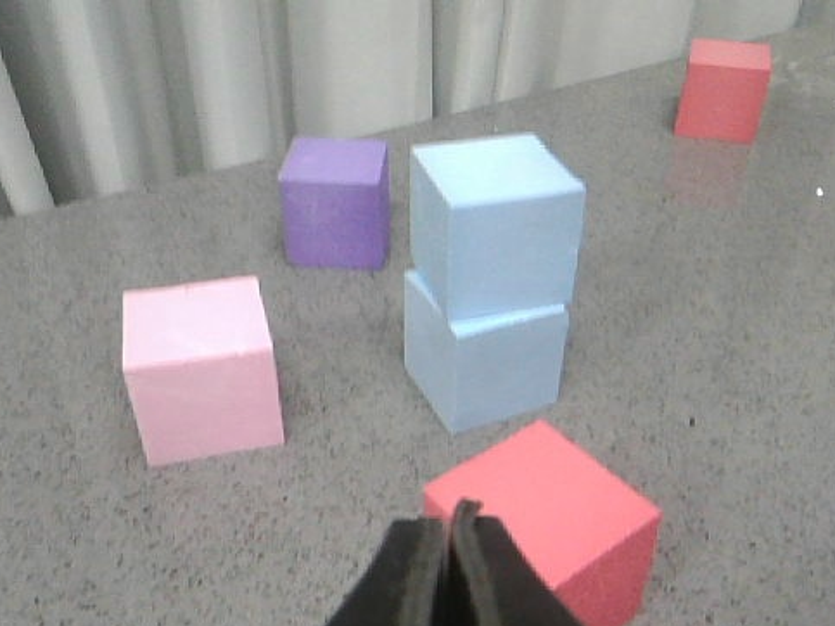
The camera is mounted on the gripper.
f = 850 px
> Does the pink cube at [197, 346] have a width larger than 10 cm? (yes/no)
No.
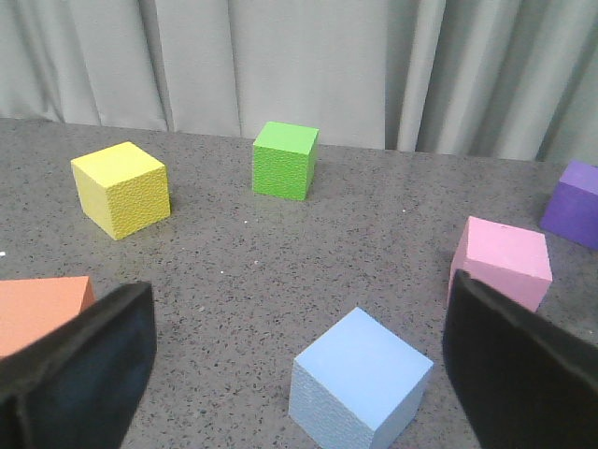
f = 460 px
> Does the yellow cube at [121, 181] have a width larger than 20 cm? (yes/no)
No.
